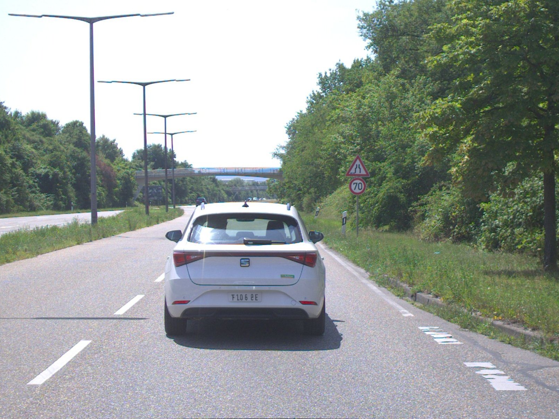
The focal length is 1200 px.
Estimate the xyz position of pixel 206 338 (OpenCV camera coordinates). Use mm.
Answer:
(-722, 1269, 11825)

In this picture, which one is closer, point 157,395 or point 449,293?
point 157,395

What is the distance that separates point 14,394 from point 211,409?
162 cm

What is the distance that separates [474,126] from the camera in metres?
21.4

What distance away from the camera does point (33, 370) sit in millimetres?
10454

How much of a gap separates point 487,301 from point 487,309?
21 cm

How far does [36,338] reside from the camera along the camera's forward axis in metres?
12.8

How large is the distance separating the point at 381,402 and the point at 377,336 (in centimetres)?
425

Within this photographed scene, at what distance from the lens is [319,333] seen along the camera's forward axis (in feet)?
40.0

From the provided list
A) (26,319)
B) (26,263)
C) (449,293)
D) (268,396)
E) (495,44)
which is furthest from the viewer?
(26,263)

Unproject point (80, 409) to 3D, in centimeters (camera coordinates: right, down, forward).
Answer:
(-143, 143, 860)

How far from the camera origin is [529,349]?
12.0 meters

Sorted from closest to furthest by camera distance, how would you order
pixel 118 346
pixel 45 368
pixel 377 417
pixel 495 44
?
pixel 377 417 → pixel 45 368 → pixel 118 346 → pixel 495 44

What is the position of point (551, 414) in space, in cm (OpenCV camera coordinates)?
(192, 144, 851)

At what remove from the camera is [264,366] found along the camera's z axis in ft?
35.7

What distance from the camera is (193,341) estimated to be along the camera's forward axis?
41.7 ft

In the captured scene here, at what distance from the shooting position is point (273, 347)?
12.1 metres

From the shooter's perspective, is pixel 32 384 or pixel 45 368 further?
pixel 45 368

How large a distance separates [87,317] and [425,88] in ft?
129

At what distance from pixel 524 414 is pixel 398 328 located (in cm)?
551

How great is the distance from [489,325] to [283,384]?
467 centimetres

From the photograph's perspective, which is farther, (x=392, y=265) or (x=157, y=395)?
(x=392, y=265)

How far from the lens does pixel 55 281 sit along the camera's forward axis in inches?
845
